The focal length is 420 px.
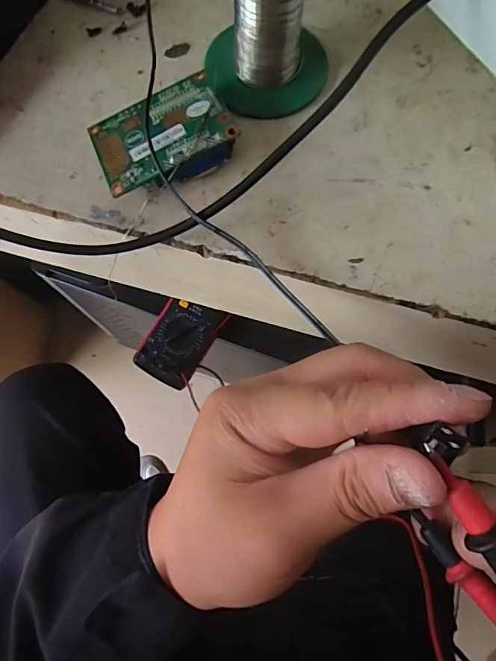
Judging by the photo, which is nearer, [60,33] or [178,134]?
[178,134]

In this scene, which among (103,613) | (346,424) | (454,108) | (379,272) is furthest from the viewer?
(454,108)

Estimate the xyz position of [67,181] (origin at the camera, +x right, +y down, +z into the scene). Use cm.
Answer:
(-9.5, -7.8, 22.2)

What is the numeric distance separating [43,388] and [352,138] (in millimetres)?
376

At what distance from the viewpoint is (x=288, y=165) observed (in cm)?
22.4

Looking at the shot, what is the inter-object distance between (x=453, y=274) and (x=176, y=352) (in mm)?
394

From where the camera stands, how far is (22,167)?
0.736 ft

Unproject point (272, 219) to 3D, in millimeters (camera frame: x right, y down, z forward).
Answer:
(13, -57, 218)

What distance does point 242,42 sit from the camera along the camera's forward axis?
21.8 centimetres

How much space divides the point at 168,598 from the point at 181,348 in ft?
1.34

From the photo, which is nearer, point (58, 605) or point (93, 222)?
point (58, 605)

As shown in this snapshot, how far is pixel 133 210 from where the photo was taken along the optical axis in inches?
8.56

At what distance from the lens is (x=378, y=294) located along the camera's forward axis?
20.6 centimetres

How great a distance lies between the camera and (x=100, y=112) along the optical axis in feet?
0.76

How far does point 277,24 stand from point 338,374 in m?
0.18

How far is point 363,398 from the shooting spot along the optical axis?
0.13 metres

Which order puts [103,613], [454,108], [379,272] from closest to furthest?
[103,613] → [379,272] → [454,108]

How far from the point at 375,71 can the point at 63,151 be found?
0.18 meters

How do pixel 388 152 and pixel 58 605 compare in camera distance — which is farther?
pixel 388 152

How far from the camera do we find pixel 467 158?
0.740 ft

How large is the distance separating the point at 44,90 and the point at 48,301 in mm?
786

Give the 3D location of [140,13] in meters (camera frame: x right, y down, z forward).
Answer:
(-0.064, -0.190, 0.253)

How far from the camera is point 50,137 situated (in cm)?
22.8
